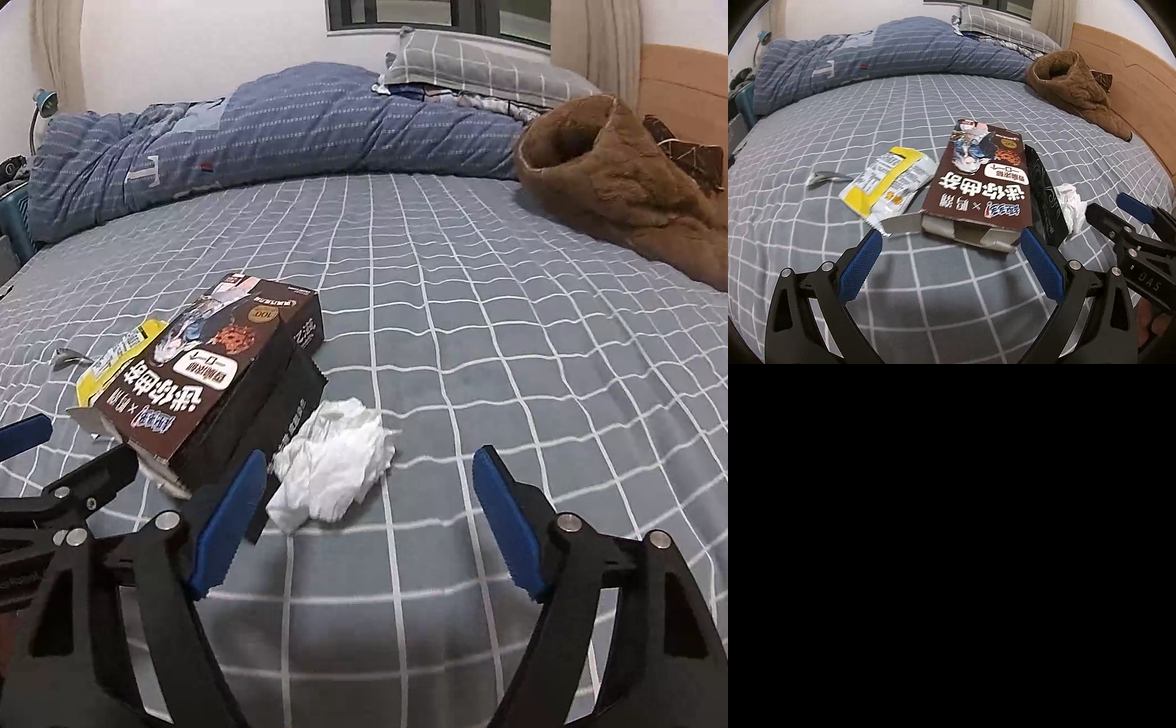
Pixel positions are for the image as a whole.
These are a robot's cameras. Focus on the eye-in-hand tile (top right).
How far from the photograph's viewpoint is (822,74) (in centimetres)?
48.3

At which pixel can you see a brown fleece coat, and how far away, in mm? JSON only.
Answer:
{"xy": [1072, 84], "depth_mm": 398}

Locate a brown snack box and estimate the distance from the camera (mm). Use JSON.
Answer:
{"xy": [979, 182], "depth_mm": 149}

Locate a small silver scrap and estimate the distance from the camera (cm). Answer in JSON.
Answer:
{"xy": [822, 177], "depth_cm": 18.1}

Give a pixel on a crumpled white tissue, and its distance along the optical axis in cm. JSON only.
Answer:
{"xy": [1072, 204], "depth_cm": 15.1}

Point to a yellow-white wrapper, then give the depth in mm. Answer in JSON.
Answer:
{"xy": [890, 182], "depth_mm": 180}

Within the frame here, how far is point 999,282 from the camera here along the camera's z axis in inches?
5.10

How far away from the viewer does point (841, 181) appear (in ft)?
0.647

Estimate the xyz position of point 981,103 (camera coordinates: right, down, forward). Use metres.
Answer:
(0.084, -0.218, 0.424)

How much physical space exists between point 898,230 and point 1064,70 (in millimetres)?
725

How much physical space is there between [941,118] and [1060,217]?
0.291 meters

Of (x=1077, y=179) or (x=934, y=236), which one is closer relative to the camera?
(x=934, y=236)

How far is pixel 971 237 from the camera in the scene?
138 millimetres

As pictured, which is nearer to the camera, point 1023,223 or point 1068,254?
point 1023,223

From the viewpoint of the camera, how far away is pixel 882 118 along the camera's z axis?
331 millimetres

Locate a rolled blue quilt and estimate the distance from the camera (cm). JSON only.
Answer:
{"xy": [868, 58], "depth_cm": 50.5}

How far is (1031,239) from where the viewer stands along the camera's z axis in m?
0.093

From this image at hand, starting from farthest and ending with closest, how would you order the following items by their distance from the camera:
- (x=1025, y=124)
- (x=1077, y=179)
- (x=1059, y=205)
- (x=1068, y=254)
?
(x=1025, y=124), (x=1077, y=179), (x=1068, y=254), (x=1059, y=205)

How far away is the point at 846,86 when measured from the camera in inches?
22.46

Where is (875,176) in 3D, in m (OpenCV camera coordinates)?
(-0.088, -0.009, 0.189)

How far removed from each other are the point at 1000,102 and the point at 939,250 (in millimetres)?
454

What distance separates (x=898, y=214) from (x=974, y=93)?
475 millimetres

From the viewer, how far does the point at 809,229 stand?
0.144m
